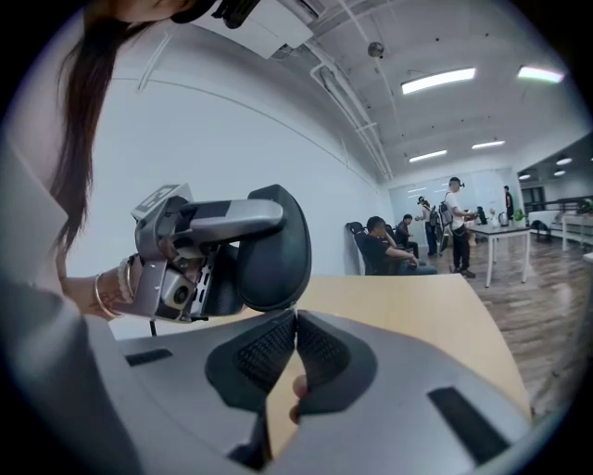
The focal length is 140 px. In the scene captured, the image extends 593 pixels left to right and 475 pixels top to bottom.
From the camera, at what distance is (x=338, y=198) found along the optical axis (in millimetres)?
1678

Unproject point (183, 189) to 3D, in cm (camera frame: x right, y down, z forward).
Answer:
(-12.4, -5.5, 12.3)

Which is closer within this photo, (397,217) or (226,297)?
(226,297)

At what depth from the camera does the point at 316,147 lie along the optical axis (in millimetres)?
1454

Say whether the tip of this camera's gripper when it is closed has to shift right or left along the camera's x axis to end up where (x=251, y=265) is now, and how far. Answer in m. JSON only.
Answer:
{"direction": "left", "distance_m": 0.027}

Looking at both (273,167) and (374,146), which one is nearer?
(273,167)

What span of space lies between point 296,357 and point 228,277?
1.086ft

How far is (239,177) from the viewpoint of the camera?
0.772 meters

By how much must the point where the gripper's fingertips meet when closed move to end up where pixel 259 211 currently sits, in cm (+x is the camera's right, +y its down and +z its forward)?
(-2.2, -7.5, -0.3)

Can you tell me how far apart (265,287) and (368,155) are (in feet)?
15.010

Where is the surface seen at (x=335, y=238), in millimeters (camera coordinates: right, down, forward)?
(427, -10, 1516)

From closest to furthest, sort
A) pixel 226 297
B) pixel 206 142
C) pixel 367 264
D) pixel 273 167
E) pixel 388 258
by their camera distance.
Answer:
pixel 226 297 → pixel 206 142 → pixel 273 167 → pixel 388 258 → pixel 367 264

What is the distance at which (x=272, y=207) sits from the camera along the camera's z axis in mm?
108

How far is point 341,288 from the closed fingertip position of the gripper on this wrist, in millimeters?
725

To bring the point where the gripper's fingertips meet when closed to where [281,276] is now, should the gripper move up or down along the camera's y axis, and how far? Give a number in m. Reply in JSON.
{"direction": "up", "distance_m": 0.026}

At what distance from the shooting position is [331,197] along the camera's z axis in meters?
1.544

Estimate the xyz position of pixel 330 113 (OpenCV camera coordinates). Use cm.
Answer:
(61.1, -234.6, 203.9)

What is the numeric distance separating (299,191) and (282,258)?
3.740 feet

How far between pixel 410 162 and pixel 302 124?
4.442 m

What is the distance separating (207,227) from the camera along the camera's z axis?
95mm

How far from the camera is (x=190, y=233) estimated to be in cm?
9.8

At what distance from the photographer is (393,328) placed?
33.9 cm

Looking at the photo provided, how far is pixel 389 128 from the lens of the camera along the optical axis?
2756 mm

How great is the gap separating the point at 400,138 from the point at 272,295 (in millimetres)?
5320

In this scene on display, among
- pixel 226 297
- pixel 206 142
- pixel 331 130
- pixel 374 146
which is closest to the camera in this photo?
pixel 226 297

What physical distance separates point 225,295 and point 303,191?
3.826ft

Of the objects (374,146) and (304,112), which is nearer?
(304,112)
